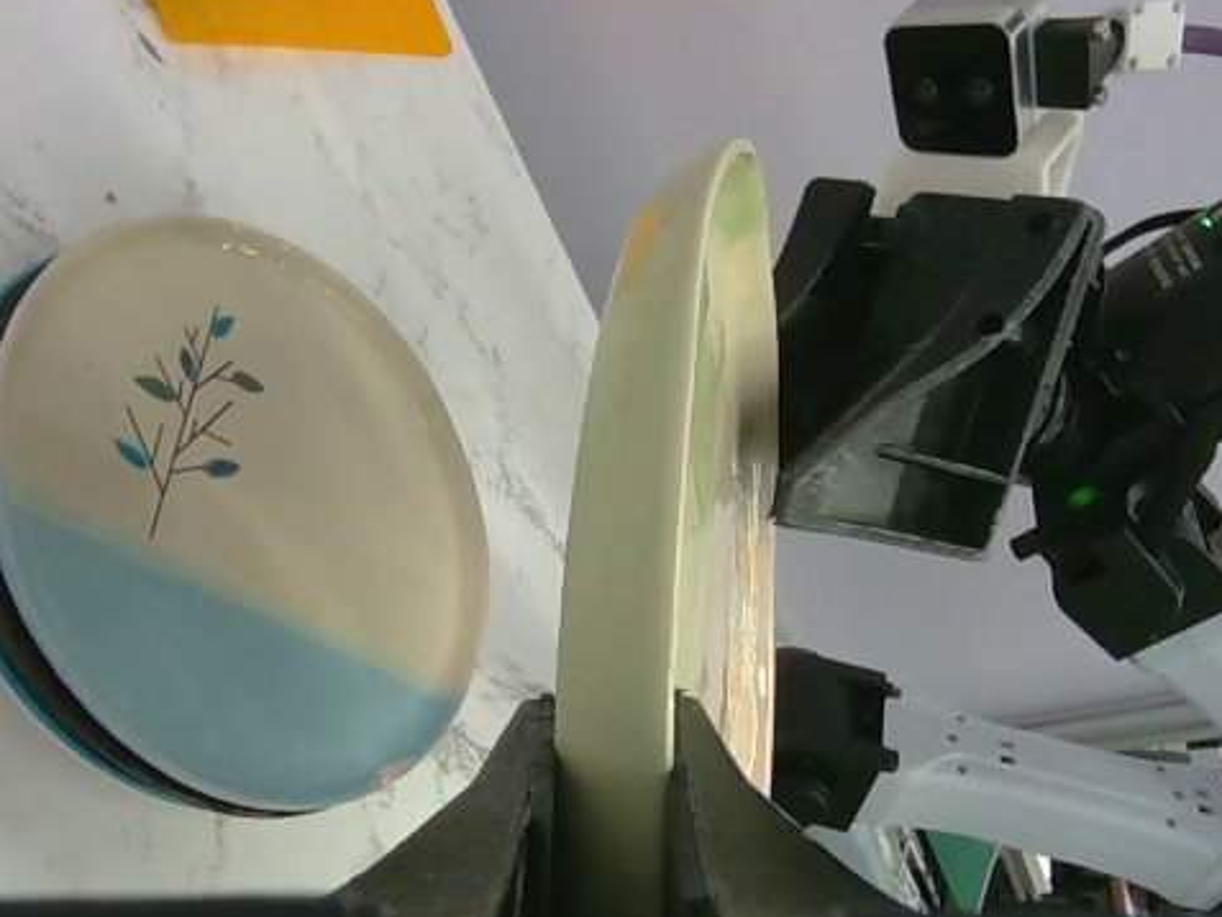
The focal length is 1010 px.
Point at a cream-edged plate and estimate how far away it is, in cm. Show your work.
Location: (234, 511)
Edges: (95, 238), (370, 788)
Apparent size = √((370 - 95)² + (788 - 238)²) = 615 px
Real size ≈ 19.7 cm
Depth = focal length · real size / apparent size = 1010 · 19.7 / 615 = 32.4 cm
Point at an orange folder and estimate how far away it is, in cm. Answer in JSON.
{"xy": [359, 11], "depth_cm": 53.0}
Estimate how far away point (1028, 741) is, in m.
0.531
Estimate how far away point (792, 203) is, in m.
0.681
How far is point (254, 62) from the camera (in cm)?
45.3
